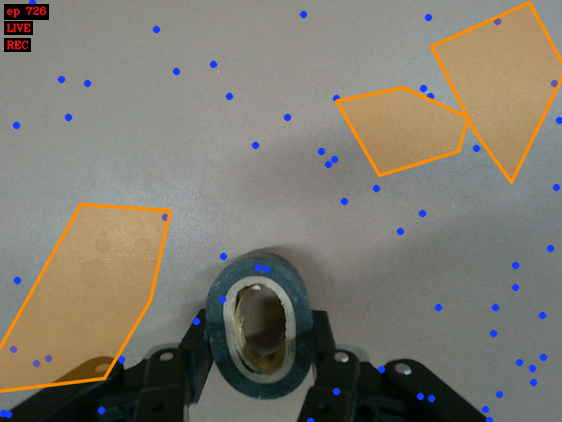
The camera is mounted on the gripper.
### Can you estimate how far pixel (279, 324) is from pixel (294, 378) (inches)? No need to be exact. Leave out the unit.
1

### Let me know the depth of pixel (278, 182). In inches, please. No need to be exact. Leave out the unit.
6

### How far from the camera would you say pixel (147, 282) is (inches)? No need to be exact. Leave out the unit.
6

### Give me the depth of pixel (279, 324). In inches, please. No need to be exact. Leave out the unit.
6

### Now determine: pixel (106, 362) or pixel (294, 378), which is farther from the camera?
pixel (294, 378)

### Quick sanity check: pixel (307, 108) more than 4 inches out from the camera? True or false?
true

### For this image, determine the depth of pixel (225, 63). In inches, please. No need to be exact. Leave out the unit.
6

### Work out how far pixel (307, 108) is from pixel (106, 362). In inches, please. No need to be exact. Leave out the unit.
5

